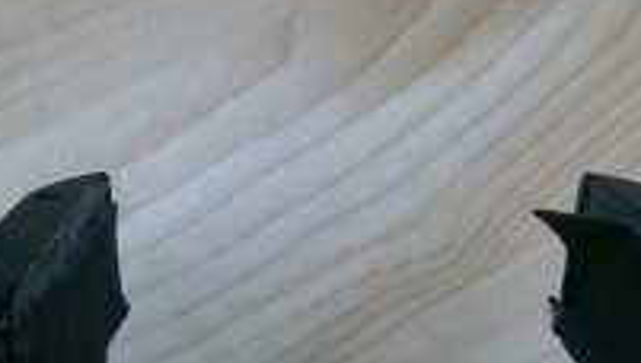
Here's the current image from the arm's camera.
(1) Note to self: check how much farther the spot at pixel (x=515, y=202) is from the camera than the spot at pixel (x=617, y=297). I need it in mm.
Solution: 71
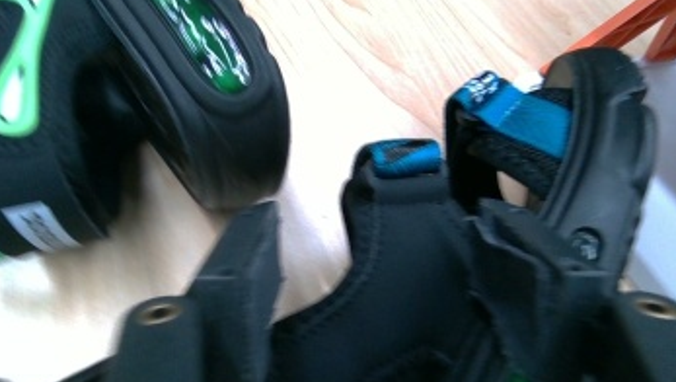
(2) Note to self: check how much farther the spot at pixel (x=310, y=267) is from the camera than the spot at pixel (x=402, y=164). I need it in mm.
Solution: 47
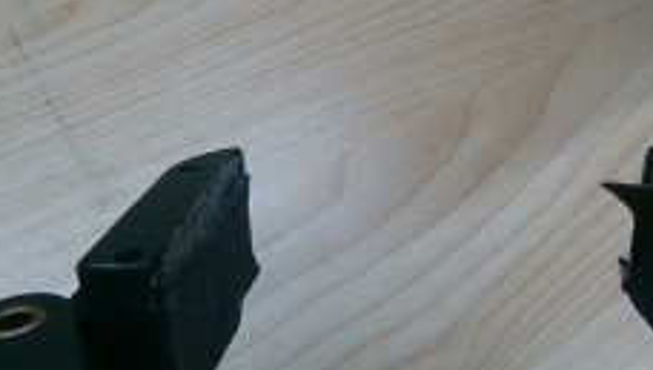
(3) Note to self: check how much farther the spot at pixel (x=307, y=61) is from the camera than the spot at pixel (x=597, y=273). I need it in mm.
Solution: 35
